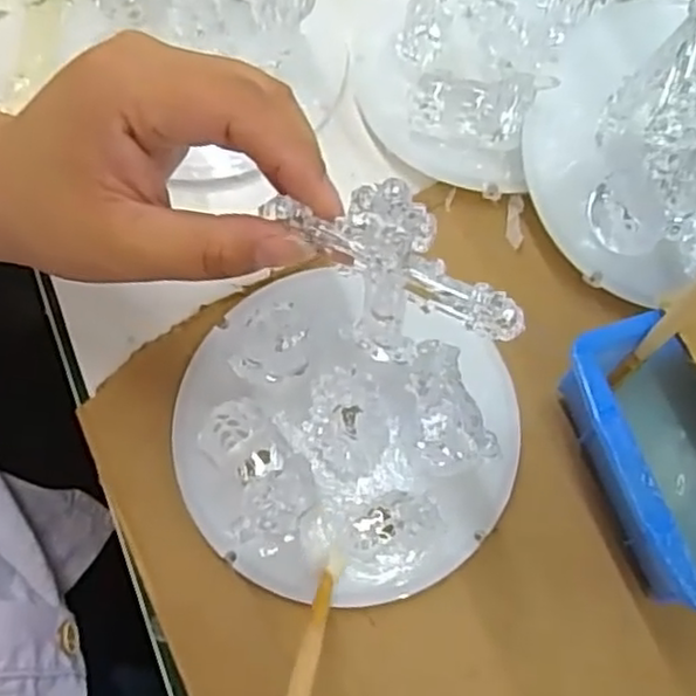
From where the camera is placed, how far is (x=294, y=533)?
292mm

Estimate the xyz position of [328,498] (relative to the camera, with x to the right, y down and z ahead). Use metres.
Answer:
(-0.007, 0.056, 0.293)

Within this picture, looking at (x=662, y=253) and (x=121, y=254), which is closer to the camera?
(x=121, y=254)

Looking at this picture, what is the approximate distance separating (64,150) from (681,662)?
264 millimetres

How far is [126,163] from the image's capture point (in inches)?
9.14

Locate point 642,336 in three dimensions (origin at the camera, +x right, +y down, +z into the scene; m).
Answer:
(0.101, -0.004, 0.271)

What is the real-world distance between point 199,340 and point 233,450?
0.173 ft

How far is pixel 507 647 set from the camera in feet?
0.94

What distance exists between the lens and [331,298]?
0.32 m

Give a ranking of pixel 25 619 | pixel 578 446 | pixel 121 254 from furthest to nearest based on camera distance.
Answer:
pixel 578 446
pixel 25 619
pixel 121 254

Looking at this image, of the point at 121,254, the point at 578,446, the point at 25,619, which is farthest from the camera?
the point at 578,446

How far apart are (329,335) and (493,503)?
91mm

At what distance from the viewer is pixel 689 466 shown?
0.954 ft

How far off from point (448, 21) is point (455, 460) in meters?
0.20

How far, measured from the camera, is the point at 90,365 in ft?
1.08

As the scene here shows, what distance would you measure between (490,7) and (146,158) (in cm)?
20.7

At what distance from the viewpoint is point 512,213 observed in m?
0.34

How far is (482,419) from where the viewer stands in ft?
0.98

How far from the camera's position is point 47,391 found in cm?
42.0

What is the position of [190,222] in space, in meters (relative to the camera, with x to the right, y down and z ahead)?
(-0.047, -0.037, 0.238)

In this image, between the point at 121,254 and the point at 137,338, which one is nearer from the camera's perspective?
the point at 121,254

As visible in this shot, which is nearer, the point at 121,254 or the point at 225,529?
the point at 121,254

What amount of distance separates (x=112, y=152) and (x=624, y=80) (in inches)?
7.87
